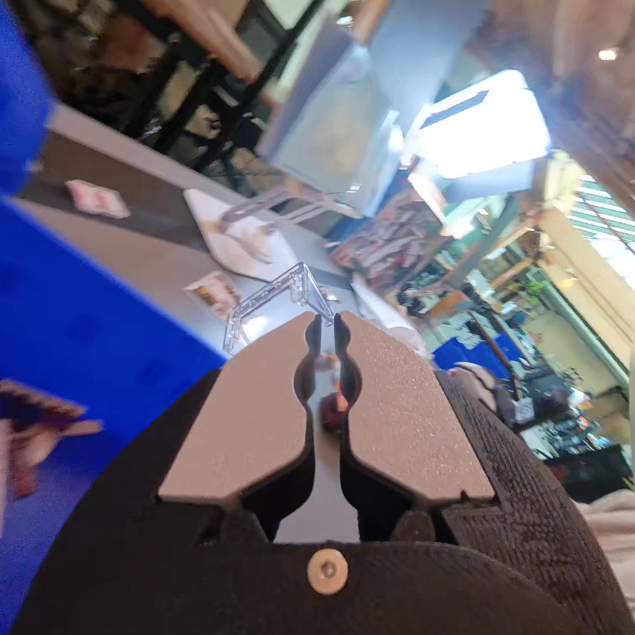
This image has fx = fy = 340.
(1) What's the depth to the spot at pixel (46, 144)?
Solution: 38.2 centimetres.
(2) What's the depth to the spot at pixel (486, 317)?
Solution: 412.4 centimetres.
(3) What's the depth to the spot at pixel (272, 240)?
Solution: 66.5 centimetres.
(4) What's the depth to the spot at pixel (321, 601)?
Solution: 4.4 centimetres.
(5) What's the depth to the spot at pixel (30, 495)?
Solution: 19.0 centimetres.
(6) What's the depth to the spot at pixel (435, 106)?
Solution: 83.0 centimetres.
